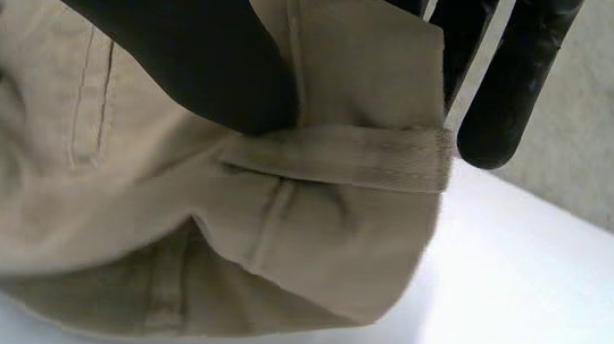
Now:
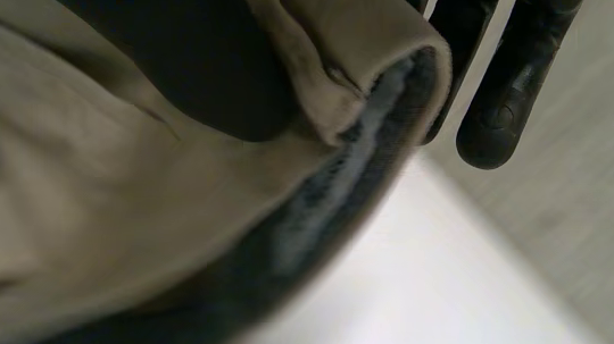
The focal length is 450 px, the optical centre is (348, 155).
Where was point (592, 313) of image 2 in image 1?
[563, 194]
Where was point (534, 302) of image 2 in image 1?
[507, 204]
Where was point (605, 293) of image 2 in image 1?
[567, 170]
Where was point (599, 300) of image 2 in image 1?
[565, 178]
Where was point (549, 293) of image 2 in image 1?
[518, 191]
